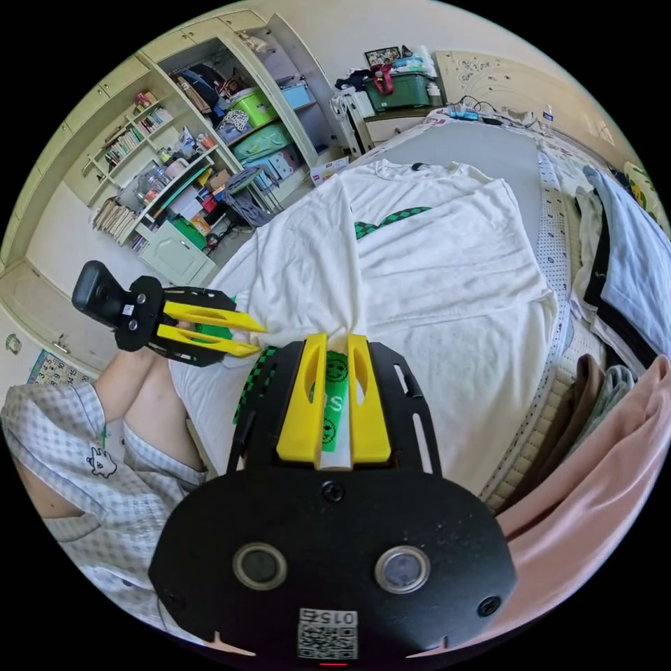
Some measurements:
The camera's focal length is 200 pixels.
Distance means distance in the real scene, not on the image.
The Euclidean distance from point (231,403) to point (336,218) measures 48.4 cm.
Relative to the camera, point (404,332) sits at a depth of 26.5 cm.
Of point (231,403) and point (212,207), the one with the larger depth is point (212,207).
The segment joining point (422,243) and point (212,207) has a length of 319.9 cm.
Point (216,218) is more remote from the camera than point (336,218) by 185.0 cm.
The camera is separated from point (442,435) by 19.5 cm.
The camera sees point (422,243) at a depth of 30.2 cm.
